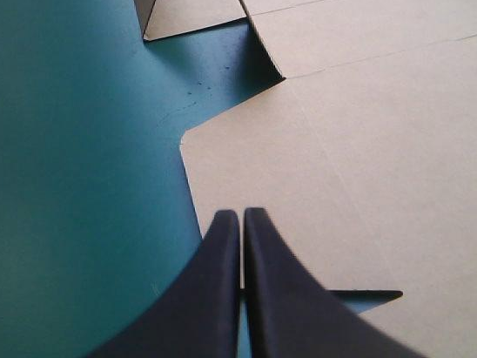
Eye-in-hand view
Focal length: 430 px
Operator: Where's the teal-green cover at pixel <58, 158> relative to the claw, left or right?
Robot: Left.
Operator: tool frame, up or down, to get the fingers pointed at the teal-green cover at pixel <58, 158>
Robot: Down.
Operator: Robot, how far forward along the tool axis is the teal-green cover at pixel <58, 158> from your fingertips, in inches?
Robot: 7.4 in.
